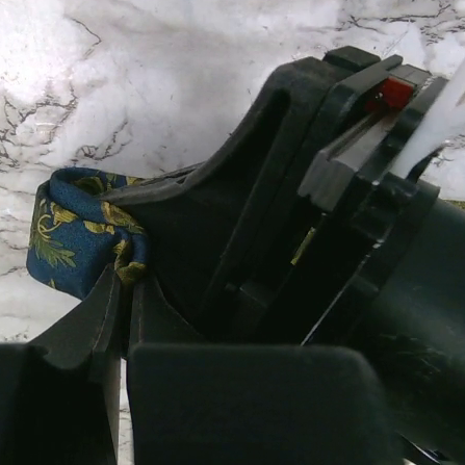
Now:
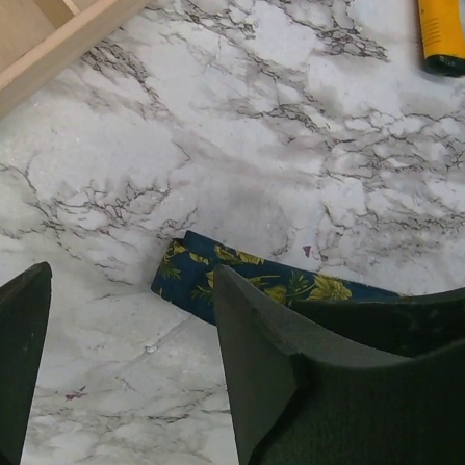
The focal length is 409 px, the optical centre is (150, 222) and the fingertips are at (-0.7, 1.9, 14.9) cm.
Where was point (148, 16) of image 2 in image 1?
out of view
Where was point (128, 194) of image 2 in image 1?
[10, 116]
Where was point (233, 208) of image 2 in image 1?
[188, 111]
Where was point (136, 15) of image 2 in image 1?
out of view
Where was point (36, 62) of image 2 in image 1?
out of view
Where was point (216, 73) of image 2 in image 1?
out of view
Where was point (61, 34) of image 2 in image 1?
out of view
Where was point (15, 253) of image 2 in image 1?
out of view
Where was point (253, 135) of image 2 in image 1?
out of view
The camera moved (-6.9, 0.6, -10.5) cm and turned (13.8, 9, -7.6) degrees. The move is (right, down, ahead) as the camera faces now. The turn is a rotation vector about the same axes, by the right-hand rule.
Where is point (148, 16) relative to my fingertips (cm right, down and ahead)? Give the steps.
Match in image 1: out of view, so can't triangulate
Depth by eye: about 27.6 cm
Right of the camera = (x - centre x) * depth / focal length = (148 - 150) * 27.6 / 409 = -0.1 cm
Down from the camera = (y - centre y) * depth / focal length = (16 - 222) * 27.6 / 409 = -13.9 cm
Offset = (right, down, depth) - fingertips = (-0.1, -13.9, 27.6) - (-0.7, 1.9, 14.9) = (0.6, -15.8, 12.7) cm
Would the fingertips close on that exact spot? no
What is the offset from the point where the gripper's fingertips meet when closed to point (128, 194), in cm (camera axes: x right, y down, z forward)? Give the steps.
Match in image 1: (10, 116)
Lens distortion: small
Corrected for the turn = (10, 116) rotated by (-13.8, -9, 7.6) degrees = (-50, 191)
Shift in x = -50 - 128 = -178 px
Pixels from centre = -50 - 150 = -200 px
Depth = (focal length * move right - pixels from centre * move ahead) / shift = (409 * (-6.9) - (-200) * (-10.5)) / (-178) = (-2822.1 - 2100) / (-178) = -4922.1 / (-178) = 27.7 cm
Right of the camera = (x - centre x) * depth / focal length = (128 - 150) * 27.7 / 409 = -1.5 cm
Down from the camera = (y - centre y) * depth / focal length = (194 - 222) * 27.7 / 409 = -1.9 cm
Offset = (right, down, depth) - fingertips = (-1.5, -1.9, 27.7) - (-0.7, 1.9, 14.9) = (-0.8, -3.8, 12.8) cm
Would the fingertips close on that exact spot? no
